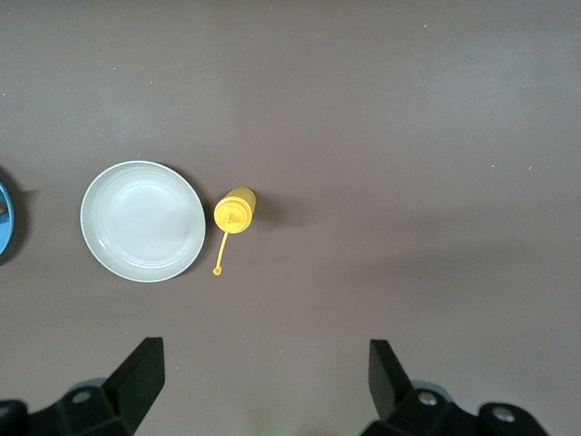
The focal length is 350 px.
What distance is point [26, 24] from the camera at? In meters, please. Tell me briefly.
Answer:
Point [26, 24] has a depth from the camera of 0.522 meters.
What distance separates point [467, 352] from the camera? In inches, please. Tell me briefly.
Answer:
Looking through the camera, point [467, 352] is about 25.6 inches away.
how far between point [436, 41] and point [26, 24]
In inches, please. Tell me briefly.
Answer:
The distance from point [436, 41] to point [26, 24] is 24.4 inches.
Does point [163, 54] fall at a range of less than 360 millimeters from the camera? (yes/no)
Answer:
no
